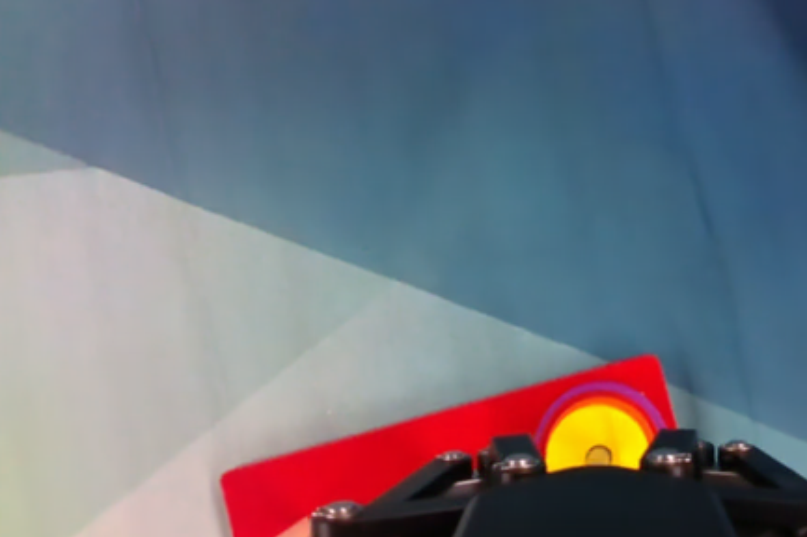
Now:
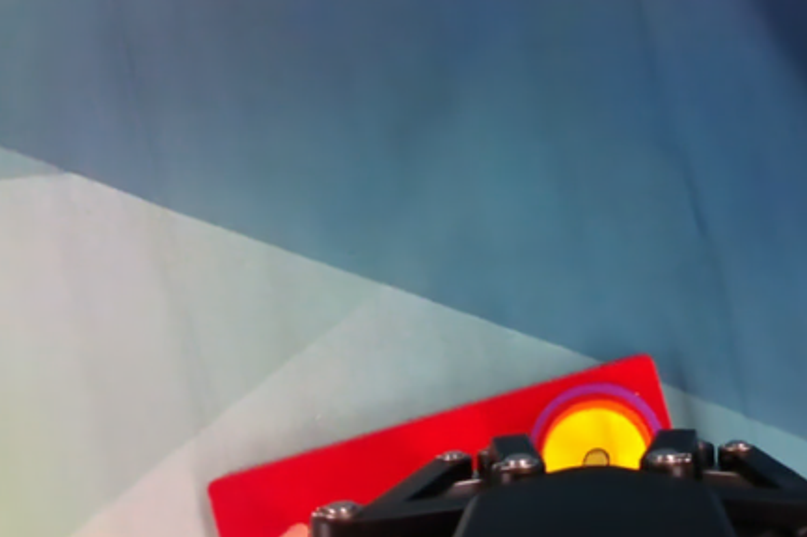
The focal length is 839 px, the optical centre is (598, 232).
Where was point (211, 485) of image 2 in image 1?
[224, 477]
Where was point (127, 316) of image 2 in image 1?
[147, 309]
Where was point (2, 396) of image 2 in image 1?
[25, 385]
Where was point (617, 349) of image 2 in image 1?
[624, 349]
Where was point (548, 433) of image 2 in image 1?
[552, 430]
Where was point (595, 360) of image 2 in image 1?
[601, 360]
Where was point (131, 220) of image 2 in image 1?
[153, 216]
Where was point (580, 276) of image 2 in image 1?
[588, 276]
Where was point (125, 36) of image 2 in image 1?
[152, 38]
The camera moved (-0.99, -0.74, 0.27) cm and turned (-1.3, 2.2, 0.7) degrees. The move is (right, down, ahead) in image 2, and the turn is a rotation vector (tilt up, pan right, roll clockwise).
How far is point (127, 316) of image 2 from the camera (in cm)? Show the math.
Match in image 1: (147, 309)
Lens distortion: small
Without the rotation = (147, 309) rotated by (1.3, -2.2, -0.7) degrees = (106, 297)
Shift in x = 106 − 127 = -21 px
Pixels from centre = 106 − 598 = -492 px
Depth = (focal length × move right − pixels from centre × move ahead) / shift = (839 × (-0.99) − (-492) × 0.27) / (-21) = (-830.61 − (-132.84)) / (-21) = -697.77 / (-21) = 33.2 cm
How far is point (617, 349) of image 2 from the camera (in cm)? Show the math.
Match in image 1: (624, 349)
Lens distortion: small
Without the rotation = (624, 349) rotated by (1.3, -2.2, -0.7) degrees = (593, 329)
Shift in x = 593 − 617 = -24 px
Pixels from centre = 593 − 598 = -5 px
Depth = (focal length × move right − pixels from centre × move ahead) / shift = (839 × (-0.99) − (-5) × 0.27) / (-24) = (-830.61 − (-1.35)) / (-24) = -829.26 / (-24) = 34.6 cm
